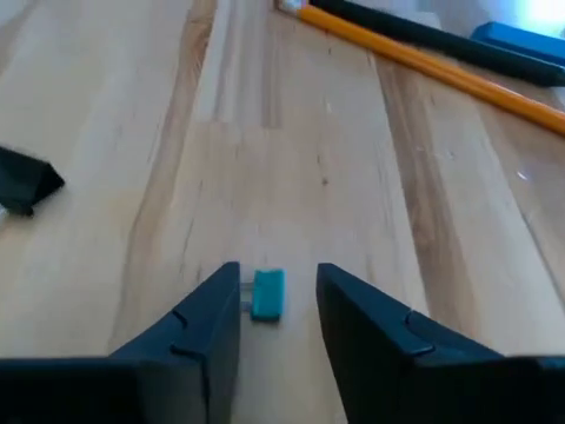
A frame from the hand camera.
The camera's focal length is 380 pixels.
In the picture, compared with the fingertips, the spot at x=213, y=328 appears lower.
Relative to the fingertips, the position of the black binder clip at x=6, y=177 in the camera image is higher.
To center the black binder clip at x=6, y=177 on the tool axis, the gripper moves 9.3 cm left and 2.1 cm up.
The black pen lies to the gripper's right.
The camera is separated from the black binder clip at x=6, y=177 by 13.0 cm.
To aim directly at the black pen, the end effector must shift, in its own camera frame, up.
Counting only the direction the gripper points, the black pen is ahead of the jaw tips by 11.0 cm.
